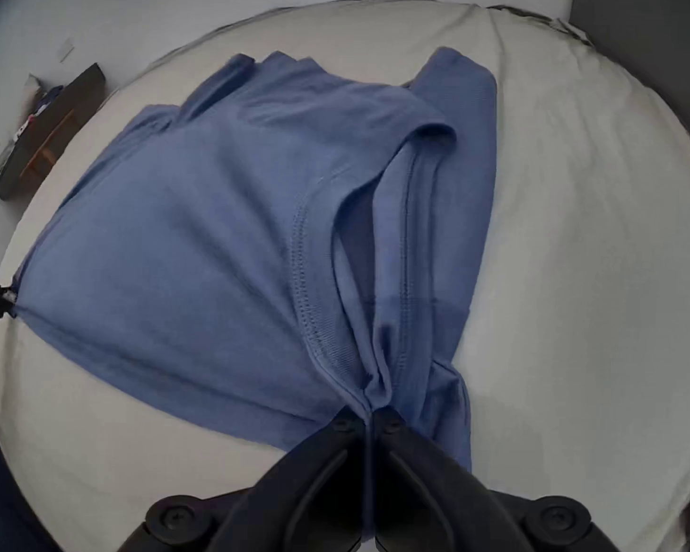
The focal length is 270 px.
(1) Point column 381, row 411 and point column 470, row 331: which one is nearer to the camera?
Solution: point column 381, row 411
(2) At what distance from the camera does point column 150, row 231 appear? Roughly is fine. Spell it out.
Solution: one hundred seventy-four millimetres
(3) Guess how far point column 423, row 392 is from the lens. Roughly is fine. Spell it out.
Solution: one hundred ten millimetres
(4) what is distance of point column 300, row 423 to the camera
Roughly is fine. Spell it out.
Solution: one hundred twenty-six millimetres
